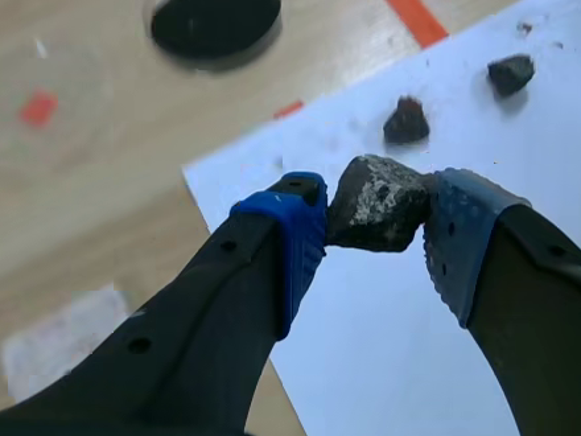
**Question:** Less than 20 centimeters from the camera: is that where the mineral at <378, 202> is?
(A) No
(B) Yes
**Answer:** (B)

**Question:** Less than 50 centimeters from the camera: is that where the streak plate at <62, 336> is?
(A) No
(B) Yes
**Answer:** (B)

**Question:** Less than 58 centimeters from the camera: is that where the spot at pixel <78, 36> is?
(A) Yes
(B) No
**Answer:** (A)

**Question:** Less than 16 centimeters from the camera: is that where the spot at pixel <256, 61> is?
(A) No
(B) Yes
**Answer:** (A)

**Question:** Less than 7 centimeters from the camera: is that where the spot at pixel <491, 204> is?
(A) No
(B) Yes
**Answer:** (A)

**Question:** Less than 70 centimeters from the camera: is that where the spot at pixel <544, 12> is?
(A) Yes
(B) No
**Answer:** (A)

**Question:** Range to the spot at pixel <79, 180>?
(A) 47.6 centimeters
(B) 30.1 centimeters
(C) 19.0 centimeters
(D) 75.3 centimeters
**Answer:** (B)

